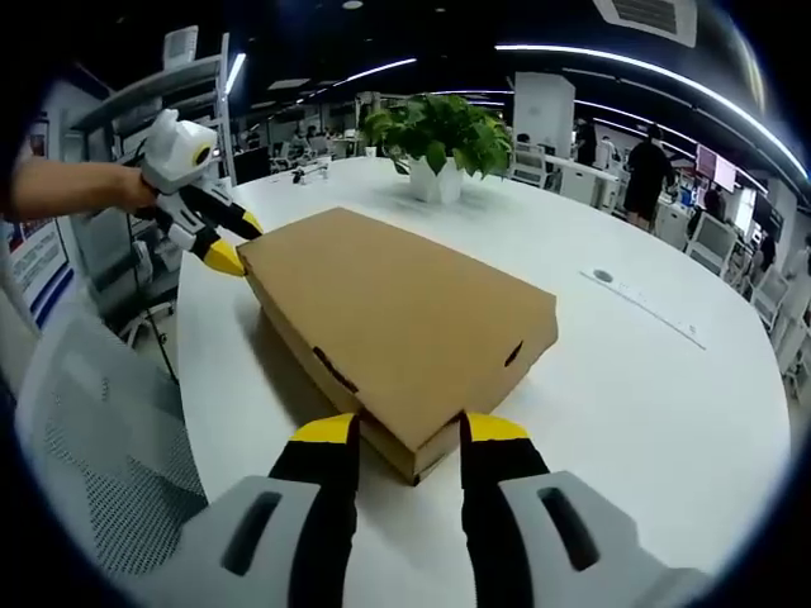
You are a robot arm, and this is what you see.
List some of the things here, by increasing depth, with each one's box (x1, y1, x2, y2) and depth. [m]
1. green potted plant: [362, 95, 512, 203], 0.519 m
2. black monitor: [234, 147, 270, 184], 2.069 m
3. gray mesh chair: [511, 143, 545, 189], 2.671 m
4. white pillar: [513, 72, 575, 158], 3.694 m
5. gray mesh chair: [309, 136, 328, 156], 5.213 m

